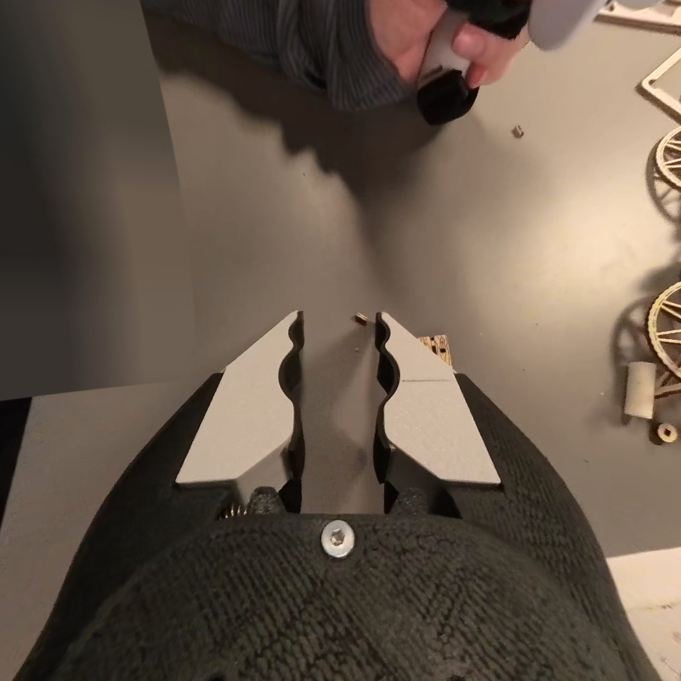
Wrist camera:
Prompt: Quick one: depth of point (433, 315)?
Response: 15.8 cm

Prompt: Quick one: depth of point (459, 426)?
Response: 7.6 cm

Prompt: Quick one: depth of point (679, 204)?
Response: 17.0 cm

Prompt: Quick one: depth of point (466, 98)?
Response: 16.2 cm

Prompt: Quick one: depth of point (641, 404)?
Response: 13.9 cm

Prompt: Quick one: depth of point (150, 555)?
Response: 5.1 cm

